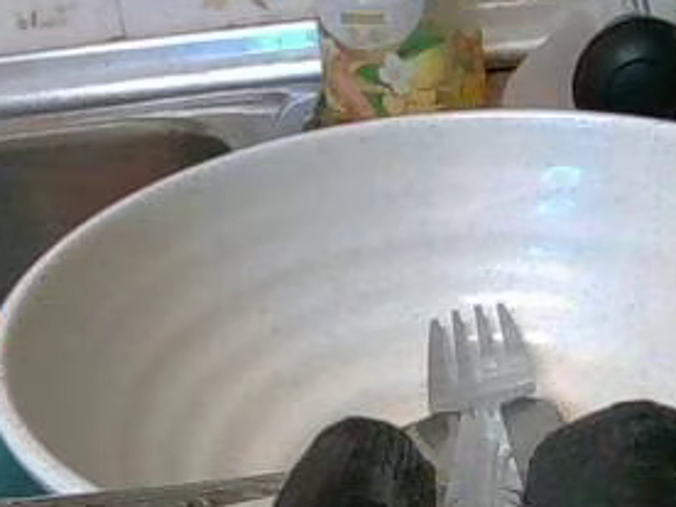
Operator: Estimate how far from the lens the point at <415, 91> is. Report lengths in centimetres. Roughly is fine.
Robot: The estimated depth of the point at <415, 91> from the camera is 48 centimeters.
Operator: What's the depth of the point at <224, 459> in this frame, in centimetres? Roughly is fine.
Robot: The depth of the point at <224, 459> is 21 centimeters.
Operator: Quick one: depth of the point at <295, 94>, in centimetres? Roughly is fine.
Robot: The range from the camera to the point at <295, 94> is 55 centimeters.
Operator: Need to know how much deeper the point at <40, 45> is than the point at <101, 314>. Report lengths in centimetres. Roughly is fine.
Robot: The distance from the camera to the point at <40, 45> minus the distance to the point at <101, 314> comes out to 44 centimeters.
